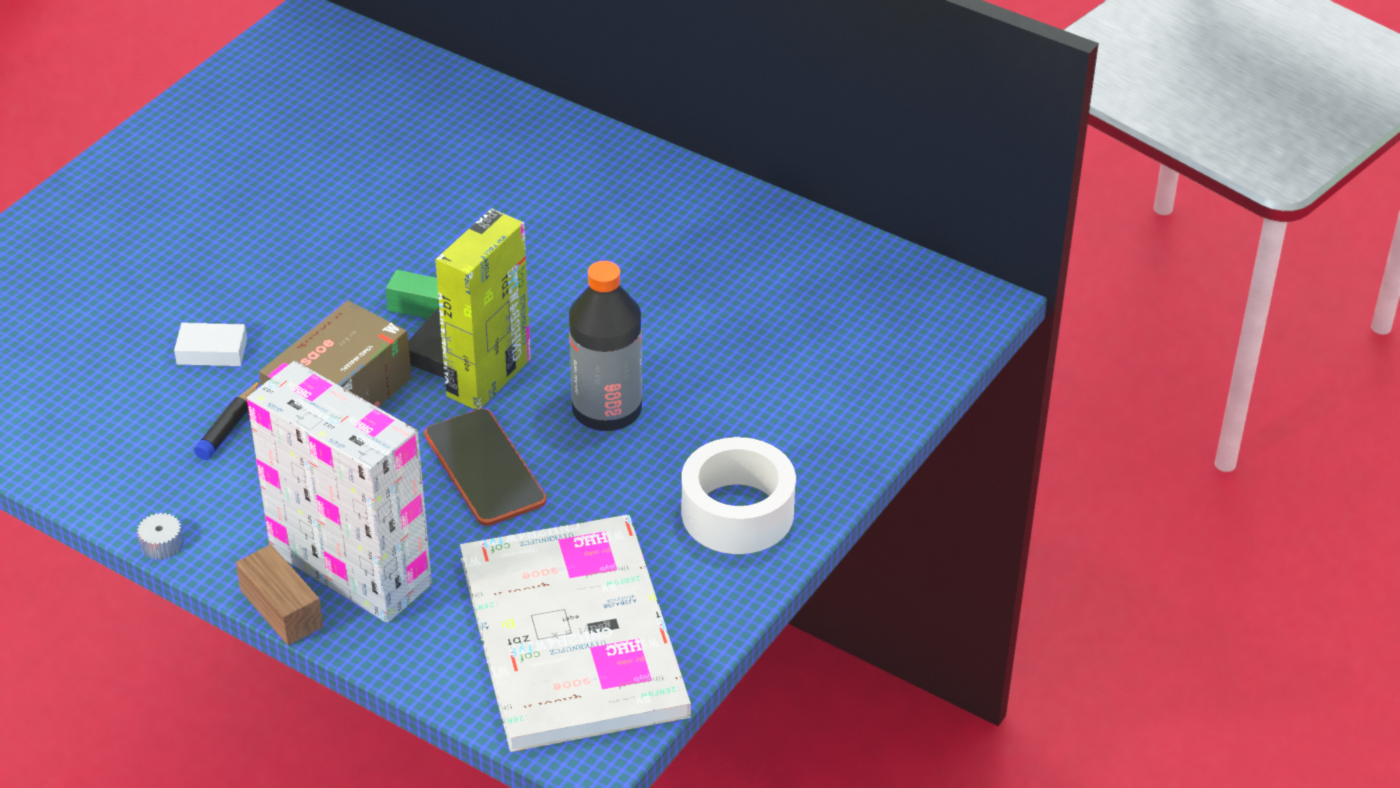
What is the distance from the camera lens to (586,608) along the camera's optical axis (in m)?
2.375

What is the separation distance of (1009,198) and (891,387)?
0.233 metres

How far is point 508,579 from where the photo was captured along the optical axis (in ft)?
7.875

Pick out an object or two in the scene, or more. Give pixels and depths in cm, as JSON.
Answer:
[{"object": "phone", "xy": [485, 467], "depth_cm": 252.1}]

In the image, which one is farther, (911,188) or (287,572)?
(911,188)

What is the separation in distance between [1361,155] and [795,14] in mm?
935

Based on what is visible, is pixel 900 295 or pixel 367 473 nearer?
pixel 367 473

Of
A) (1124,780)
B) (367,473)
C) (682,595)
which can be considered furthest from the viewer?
(1124,780)

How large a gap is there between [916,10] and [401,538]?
29.15 inches

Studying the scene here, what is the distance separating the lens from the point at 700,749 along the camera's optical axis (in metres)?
3.159

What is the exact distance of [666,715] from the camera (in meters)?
2.302

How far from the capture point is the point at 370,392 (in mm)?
2568

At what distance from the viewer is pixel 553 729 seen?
2273 mm

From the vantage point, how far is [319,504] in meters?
2.340

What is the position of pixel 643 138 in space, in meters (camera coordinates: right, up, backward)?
(-0.063, 0.283, -2.907)

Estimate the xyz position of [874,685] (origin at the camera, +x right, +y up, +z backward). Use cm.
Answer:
(21.5, -35.9, -323.4)

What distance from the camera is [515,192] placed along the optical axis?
9.308 ft

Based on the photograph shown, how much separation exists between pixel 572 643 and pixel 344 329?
0.437 m
